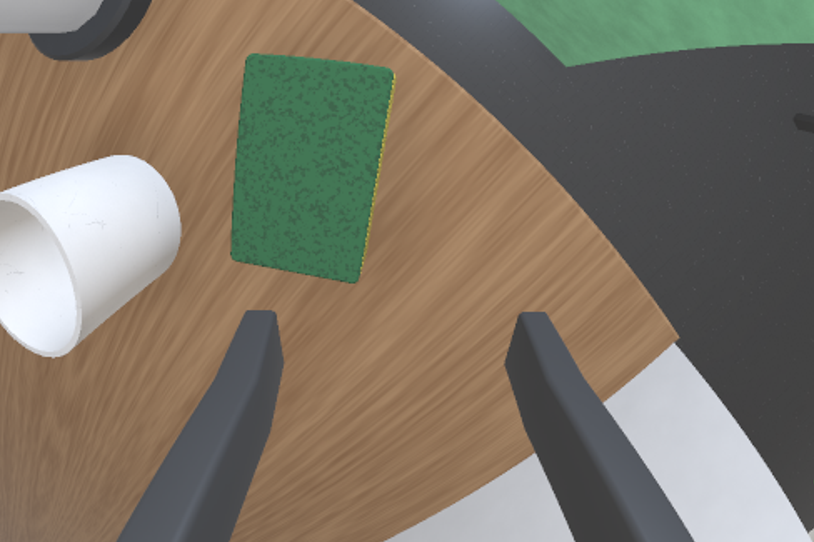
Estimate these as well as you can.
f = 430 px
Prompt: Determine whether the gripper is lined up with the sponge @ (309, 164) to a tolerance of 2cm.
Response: nope

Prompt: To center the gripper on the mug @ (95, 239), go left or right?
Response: Should be left.

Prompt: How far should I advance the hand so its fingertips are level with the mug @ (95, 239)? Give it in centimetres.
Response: The mug @ (95, 239): 4.6cm.

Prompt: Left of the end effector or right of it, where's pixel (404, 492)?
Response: Easy: right.

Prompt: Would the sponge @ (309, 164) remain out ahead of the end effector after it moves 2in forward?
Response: yep

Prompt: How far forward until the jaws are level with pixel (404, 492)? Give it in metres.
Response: 0.060m more.

